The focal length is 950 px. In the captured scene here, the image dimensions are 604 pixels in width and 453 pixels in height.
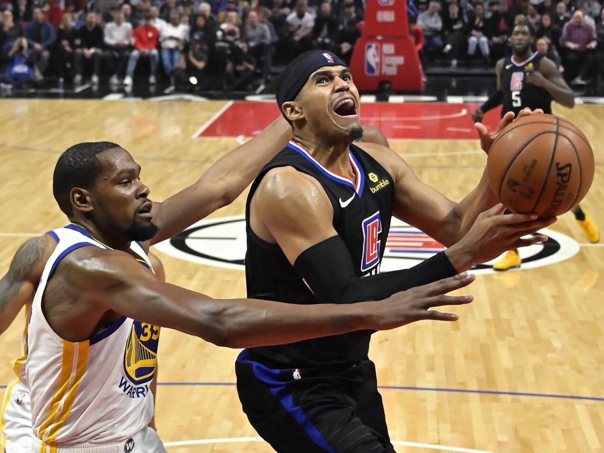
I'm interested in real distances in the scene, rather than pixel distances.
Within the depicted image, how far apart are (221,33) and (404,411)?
48.6ft

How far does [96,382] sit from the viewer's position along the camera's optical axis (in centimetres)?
333

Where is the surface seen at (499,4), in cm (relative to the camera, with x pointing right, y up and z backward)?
(417, 470, -2002)

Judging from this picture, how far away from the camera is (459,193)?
430 inches

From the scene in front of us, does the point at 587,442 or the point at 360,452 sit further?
the point at 587,442

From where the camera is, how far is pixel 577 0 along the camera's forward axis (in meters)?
20.1

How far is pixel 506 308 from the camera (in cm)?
758

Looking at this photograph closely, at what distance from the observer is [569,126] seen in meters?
3.72

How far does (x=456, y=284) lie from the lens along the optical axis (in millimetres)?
2732

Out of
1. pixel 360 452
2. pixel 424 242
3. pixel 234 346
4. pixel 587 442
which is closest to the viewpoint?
pixel 234 346

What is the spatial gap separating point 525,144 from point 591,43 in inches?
656

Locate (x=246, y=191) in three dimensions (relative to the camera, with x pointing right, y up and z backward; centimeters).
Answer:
(-67, 42, -1139)

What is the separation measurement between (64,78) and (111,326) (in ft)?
59.7

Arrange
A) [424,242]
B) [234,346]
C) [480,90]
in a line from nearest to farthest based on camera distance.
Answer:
[234,346] < [424,242] < [480,90]

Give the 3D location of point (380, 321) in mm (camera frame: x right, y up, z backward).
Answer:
(227, -275, -2759)

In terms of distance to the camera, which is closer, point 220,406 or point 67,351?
point 67,351

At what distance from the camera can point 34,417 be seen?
342 cm

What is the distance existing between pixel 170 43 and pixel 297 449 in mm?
16982

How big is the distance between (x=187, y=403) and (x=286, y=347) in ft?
7.78

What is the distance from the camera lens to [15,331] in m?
7.15

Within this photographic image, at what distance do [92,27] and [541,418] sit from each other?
657 inches

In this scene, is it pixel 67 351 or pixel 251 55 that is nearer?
pixel 67 351

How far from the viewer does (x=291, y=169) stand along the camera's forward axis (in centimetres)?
370
